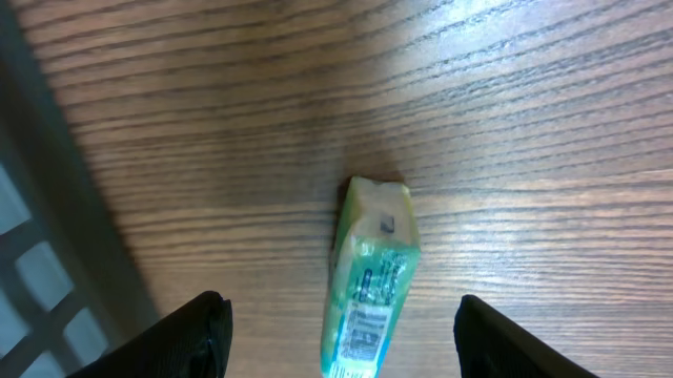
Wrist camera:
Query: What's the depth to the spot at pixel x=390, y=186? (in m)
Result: 0.151 m
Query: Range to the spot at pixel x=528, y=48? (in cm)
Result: 12.6 cm
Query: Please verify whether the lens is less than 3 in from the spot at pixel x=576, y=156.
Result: no
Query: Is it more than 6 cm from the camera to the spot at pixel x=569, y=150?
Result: yes
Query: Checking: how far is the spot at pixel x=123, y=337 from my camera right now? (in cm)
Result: 17.4 cm
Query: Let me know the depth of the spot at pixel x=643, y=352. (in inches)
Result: 7.2 in
